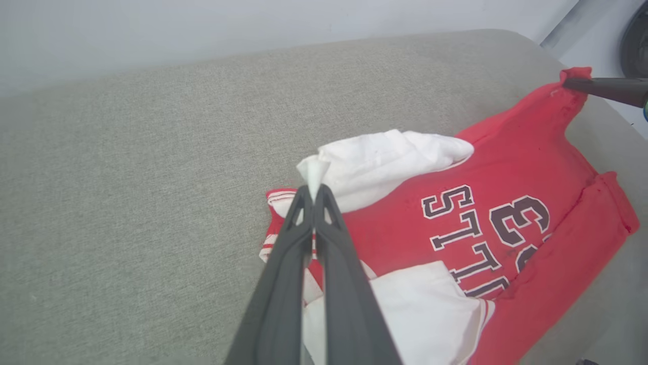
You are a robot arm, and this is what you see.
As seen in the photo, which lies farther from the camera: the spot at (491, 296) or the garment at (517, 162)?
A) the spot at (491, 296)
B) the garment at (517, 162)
B)
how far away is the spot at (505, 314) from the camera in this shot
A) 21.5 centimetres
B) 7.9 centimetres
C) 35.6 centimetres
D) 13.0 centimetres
A)
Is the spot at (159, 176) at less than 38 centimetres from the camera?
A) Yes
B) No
A)
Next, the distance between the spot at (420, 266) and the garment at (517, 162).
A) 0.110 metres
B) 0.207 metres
B)
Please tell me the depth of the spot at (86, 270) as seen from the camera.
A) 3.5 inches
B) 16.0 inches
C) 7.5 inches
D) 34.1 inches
C)
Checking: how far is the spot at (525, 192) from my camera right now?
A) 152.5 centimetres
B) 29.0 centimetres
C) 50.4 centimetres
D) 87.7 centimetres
B)
